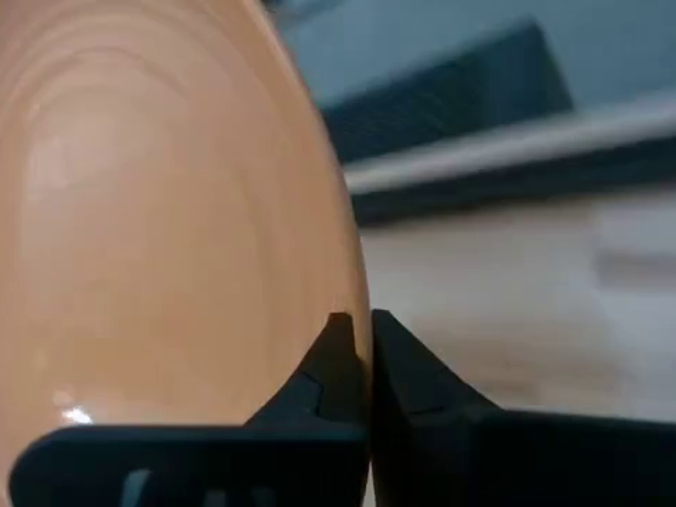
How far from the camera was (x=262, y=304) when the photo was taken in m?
0.133

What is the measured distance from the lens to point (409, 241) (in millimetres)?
311

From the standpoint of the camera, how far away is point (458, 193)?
0.286 meters

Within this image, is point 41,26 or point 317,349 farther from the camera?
point 41,26

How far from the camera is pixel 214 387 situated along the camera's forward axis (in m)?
0.143

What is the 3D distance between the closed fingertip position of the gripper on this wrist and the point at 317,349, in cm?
2.7

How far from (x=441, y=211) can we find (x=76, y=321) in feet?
0.728

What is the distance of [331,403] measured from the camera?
0.214ft

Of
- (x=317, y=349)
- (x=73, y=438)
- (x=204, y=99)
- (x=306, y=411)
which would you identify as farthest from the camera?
(x=204, y=99)

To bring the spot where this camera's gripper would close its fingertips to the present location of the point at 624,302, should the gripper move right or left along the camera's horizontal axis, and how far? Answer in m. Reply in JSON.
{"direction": "right", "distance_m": 0.134}

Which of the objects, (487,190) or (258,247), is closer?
(258,247)

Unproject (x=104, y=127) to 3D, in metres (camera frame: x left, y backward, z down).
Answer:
(0.080, -0.151, -0.043)

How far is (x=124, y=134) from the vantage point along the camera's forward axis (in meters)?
0.148

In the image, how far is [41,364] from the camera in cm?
17.3

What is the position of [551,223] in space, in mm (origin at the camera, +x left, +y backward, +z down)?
(-116, -258, -16)

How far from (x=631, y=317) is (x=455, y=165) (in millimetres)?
128

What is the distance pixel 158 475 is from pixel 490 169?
0.891 ft

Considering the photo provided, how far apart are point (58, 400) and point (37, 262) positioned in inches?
2.17

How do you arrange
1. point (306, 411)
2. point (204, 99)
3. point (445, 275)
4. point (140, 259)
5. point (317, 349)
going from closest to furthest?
point (306, 411)
point (317, 349)
point (204, 99)
point (140, 259)
point (445, 275)

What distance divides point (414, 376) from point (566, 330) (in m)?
0.194

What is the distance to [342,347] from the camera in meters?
0.085

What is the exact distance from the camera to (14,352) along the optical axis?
7.01 inches

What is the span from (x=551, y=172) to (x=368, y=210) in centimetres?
12.0

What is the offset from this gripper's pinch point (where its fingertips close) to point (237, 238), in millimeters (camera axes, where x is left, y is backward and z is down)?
(33, -26, -25)

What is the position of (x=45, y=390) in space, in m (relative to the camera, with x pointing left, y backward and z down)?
(0.117, -0.172, 0.055)

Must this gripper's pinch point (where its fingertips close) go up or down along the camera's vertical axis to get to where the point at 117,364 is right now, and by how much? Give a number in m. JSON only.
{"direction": "down", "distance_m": 0.020}

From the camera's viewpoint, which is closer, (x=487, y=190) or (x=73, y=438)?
(x=73, y=438)
